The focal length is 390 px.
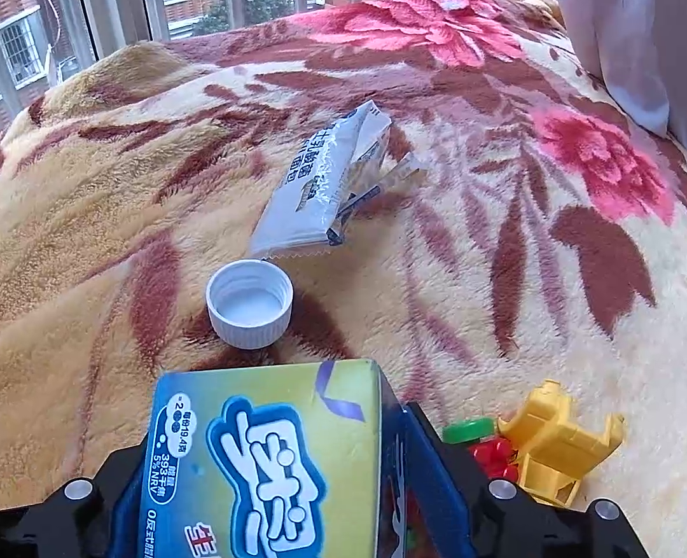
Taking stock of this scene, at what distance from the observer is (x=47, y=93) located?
0.849 feet

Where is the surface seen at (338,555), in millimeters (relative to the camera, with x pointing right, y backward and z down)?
(1, -56, 48)

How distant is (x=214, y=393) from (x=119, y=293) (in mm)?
104

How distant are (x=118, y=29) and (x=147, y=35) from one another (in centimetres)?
3.3

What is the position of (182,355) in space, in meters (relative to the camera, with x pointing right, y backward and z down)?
(-0.061, -0.138, 0.029)

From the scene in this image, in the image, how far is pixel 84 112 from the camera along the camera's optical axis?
0.264 meters

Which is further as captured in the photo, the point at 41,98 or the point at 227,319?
the point at 41,98

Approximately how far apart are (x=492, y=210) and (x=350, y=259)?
0.099 meters

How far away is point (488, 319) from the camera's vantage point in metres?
0.172

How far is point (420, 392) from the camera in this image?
0.145 m

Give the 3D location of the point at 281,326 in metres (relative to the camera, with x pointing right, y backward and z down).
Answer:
(-0.023, -0.142, 0.017)

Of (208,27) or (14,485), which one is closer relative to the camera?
(14,485)

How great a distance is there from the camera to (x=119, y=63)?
27.3cm

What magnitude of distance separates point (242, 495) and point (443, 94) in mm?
349

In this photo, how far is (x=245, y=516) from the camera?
0.204ft

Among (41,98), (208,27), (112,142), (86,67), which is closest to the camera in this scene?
(112,142)

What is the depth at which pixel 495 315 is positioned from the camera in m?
0.174

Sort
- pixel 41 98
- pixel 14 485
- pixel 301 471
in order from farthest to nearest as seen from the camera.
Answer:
pixel 41 98 → pixel 14 485 → pixel 301 471

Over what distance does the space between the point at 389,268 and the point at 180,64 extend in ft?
0.982

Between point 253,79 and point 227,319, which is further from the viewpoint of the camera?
point 253,79

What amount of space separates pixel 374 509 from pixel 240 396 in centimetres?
3.7

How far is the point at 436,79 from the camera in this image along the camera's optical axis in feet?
1.120

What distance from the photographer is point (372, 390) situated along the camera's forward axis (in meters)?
0.075
